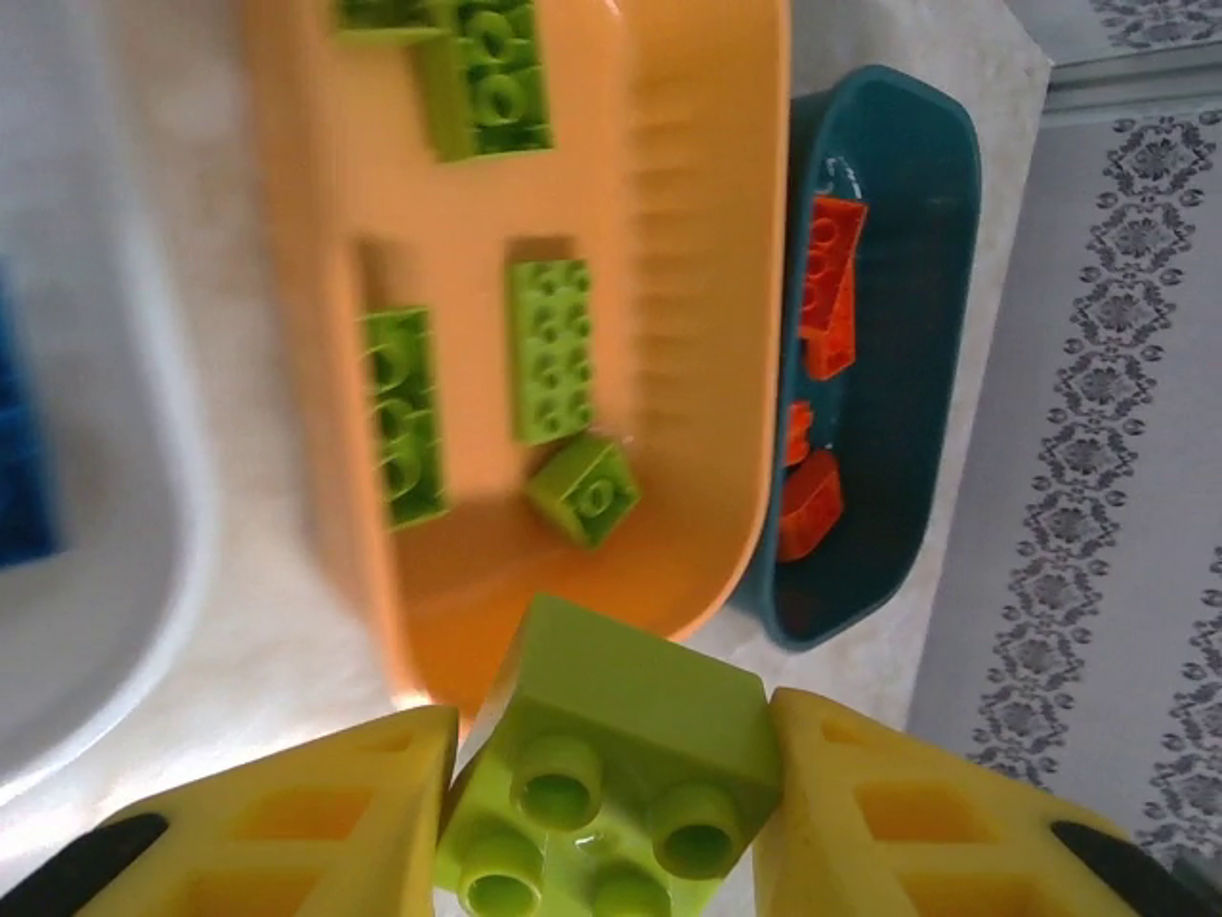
If I tell someone to run a cable straight from the camera to one object, which needs less cable, the orange lego at (812, 501) or the lime green lego at (401, 342)? The lime green lego.
If objects are stored in an array ordered by image column, with index 0 at the left, which gets index 0: the lime green lego at (401, 342) or the orange lego at (812, 501)? The lime green lego.
An arrow drawn on the photo from the orange lego at (812, 501) to the lime brick at (548, 291) points which way horizontally, right or left? Left.
Sweeping a ruler's edge top-to-bottom across the picture, which object does it meet first, the orange lego at (812, 501) or the lime green lego at (401, 342)? The lime green lego.
Sweeping upward from the bottom border of the picture, would the lime brick at (548, 291) be reached after the orange lego at (812, 501)? Yes.
By the rule that equal-sized things look smaller with distance, which of two equal-sized objects at these positions would seem smallest, the lime green lego at (401, 342) or the orange lego at (812, 501)? The orange lego.
